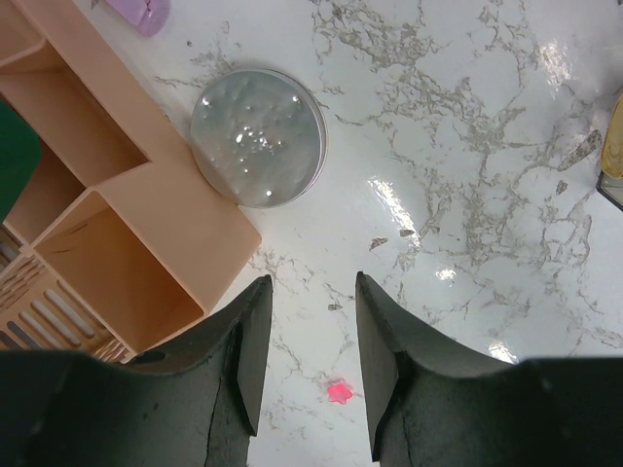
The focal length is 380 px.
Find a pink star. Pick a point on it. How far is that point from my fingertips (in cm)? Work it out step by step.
Where the fingertips would meet: pixel (312, 282), depth ≈ 14.9 cm
Pink star: pixel (339, 392), depth ≈ 31.7 cm
Forward = object depth - fingertip depth = 31.7 - 14.9 = 16.8 cm
Right of the fingertips ≈ 2.0 cm
Down from the fingertips ≈ 11.3 cm
Total distance = √(forward² + right² + down²) = √(16.8² + 2.0² + 11.3²) = 20.3 cm
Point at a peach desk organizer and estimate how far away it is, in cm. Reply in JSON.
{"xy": [117, 243], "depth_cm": 24.4}
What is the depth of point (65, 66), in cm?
22.9
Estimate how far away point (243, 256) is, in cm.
24.4
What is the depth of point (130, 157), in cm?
24.3
